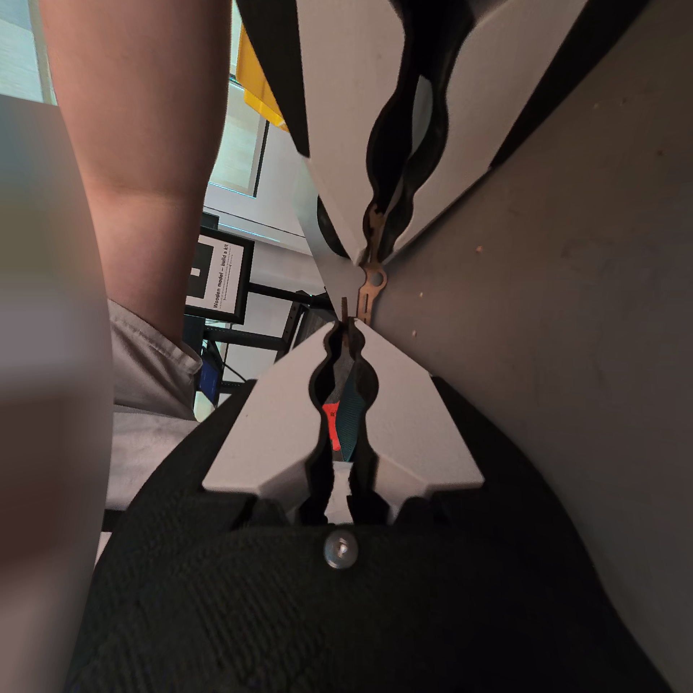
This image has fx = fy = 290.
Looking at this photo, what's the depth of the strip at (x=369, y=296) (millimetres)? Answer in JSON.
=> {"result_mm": 164}
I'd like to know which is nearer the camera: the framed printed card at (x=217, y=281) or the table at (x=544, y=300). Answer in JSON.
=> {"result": "table"}
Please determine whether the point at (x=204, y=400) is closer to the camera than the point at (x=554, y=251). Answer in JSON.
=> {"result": false}
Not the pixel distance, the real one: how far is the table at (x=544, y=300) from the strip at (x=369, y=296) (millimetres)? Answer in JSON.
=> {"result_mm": 96}
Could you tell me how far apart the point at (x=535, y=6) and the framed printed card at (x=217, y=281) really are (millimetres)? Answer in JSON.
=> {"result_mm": 729}
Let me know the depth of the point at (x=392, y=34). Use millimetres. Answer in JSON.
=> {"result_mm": 67}
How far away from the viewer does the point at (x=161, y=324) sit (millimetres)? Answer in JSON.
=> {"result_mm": 283}
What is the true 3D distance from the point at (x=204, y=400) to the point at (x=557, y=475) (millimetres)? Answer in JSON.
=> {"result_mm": 3319}
